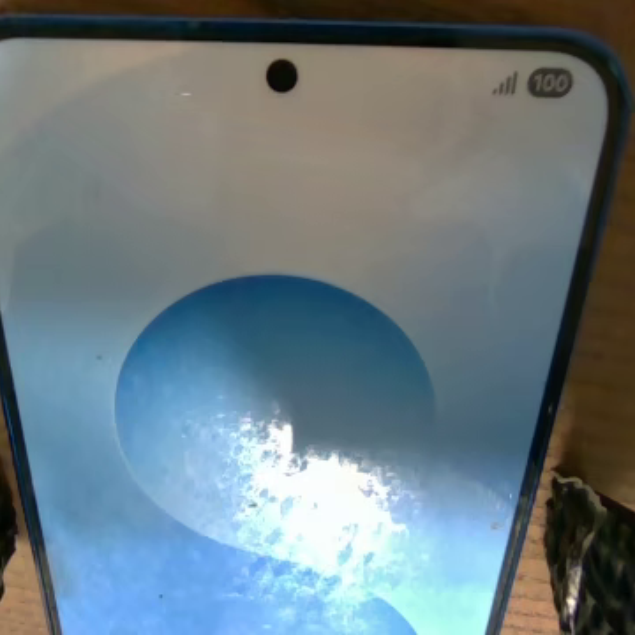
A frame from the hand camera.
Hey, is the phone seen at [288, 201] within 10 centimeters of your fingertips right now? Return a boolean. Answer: True
